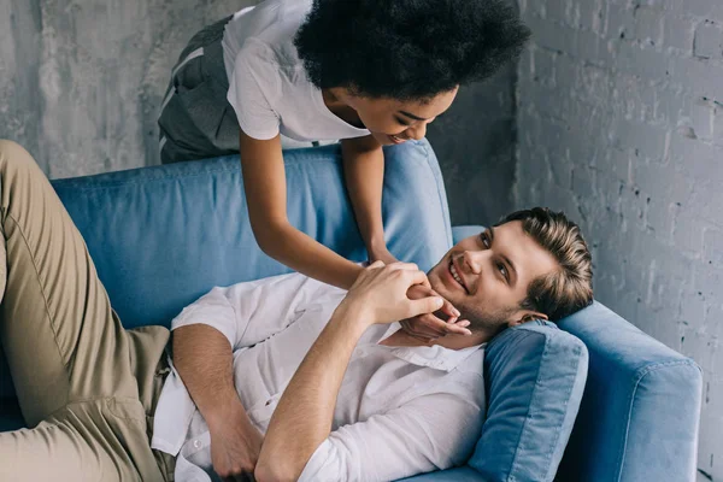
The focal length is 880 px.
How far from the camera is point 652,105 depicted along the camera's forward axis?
99.3 inches

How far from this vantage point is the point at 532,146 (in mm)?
3357

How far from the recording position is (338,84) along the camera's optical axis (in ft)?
5.58

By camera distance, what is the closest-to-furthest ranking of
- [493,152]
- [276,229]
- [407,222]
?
[276,229]
[407,222]
[493,152]

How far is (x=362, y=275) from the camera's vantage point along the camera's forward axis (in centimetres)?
174

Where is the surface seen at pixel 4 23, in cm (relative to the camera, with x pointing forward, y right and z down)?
(292, -118, -72)

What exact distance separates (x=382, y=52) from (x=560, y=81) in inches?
65.5

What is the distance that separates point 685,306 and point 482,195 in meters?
1.24

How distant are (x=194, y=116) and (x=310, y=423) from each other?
92 centimetres

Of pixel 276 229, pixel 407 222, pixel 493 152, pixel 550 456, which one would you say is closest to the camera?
pixel 550 456

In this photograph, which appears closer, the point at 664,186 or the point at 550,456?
the point at 550,456

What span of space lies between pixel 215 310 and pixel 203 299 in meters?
0.07

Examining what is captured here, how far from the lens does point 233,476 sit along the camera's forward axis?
172cm

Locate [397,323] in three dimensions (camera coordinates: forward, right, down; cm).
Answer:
(192, 8, 18)

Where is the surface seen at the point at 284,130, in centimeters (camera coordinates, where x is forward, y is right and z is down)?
(195, -17, -24)

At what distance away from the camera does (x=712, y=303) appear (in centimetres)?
233

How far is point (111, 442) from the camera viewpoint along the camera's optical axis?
1.77 m

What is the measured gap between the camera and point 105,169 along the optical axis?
3.22 m

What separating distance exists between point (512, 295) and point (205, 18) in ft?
5.92

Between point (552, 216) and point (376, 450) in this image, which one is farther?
point (552, 216)

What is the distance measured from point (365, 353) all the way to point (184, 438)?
41 centimetres

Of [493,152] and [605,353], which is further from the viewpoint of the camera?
[493,152]

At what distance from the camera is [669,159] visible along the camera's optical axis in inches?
96.7
